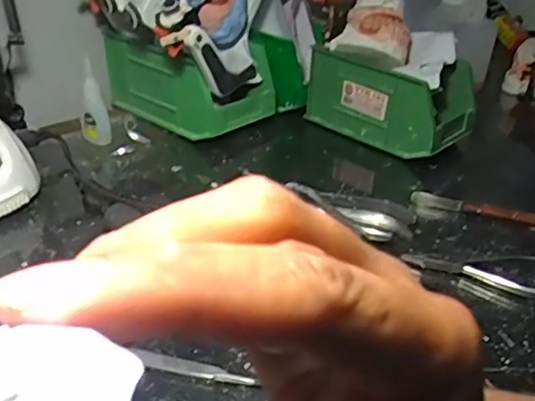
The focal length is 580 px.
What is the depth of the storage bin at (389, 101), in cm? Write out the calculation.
Edge pixels: (306, 97), (475, 115)
True span ≈ 19.2 cm
Apparent span = sqrt((475 - 306)^2 + (115 - 97)^2) = 170 px
Depth = focal length * true span / apparent span = 580 * 19.2 / 170 = 65.5 cm
